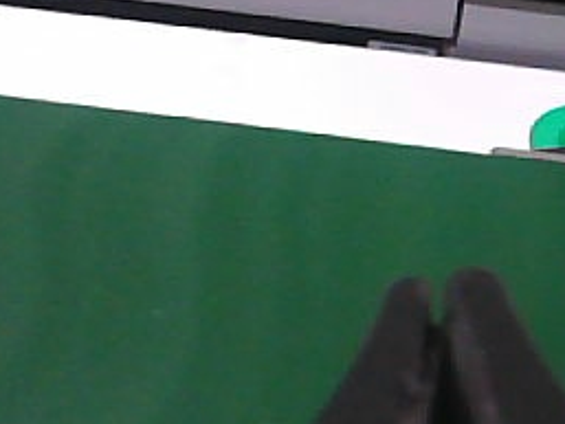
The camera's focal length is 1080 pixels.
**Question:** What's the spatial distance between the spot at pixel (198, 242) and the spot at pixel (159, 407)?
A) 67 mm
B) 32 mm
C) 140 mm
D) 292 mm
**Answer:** A) 67 mm

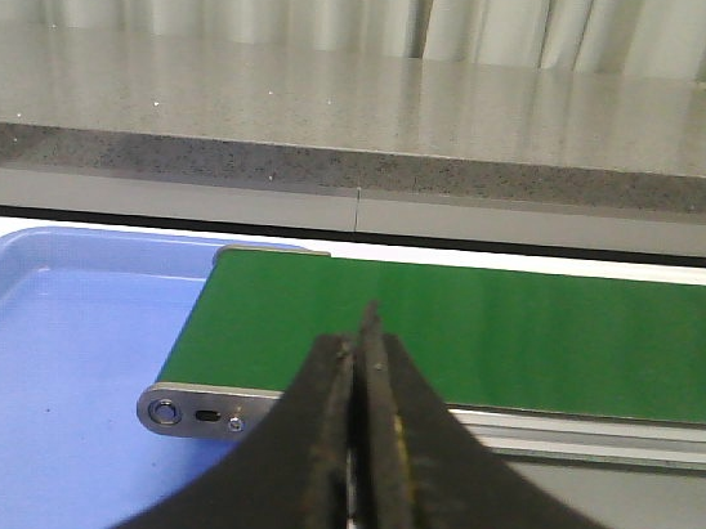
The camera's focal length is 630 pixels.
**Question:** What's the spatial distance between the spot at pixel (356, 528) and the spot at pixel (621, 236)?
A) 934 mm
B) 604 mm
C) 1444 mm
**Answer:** B) 604 mm

